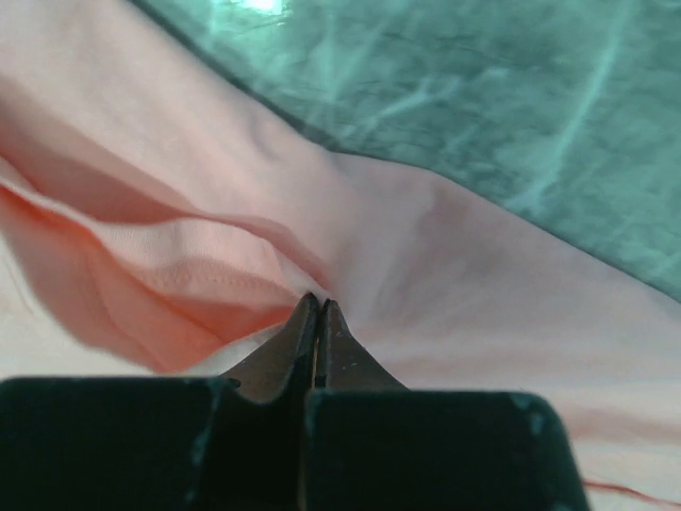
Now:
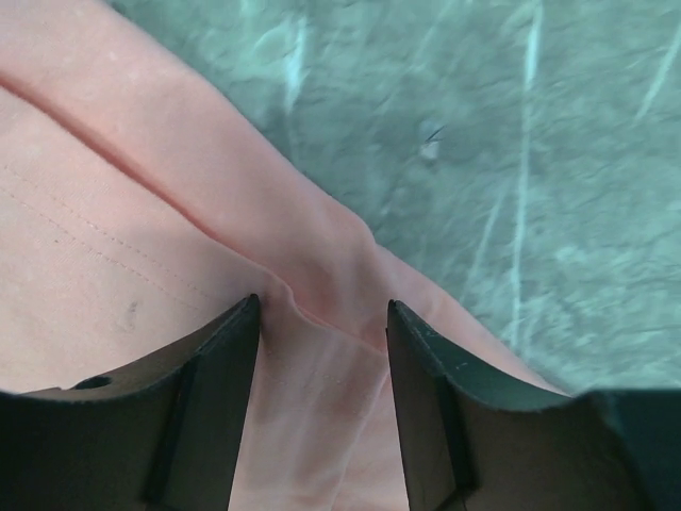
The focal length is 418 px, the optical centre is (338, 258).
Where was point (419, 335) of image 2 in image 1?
on the gripper
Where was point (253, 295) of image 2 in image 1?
moved
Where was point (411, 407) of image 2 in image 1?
on the gripper
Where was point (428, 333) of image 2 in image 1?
on the gripper
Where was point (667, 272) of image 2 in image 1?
out of view
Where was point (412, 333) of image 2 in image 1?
on the gripper
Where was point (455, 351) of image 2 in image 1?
on the gripper
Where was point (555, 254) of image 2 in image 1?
out of view
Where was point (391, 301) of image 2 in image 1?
on the gripper
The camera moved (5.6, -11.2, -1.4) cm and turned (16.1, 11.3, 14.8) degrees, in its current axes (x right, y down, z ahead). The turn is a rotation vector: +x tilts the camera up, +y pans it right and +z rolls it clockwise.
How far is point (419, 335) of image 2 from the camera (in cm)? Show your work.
Same point in image 1: it moves with the camera, so can't triangulate
Depth: about 10.6 cm
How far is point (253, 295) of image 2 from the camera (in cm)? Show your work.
Same point in image 1: it moved, so can't triangulate
Depth: about 14.5 cm
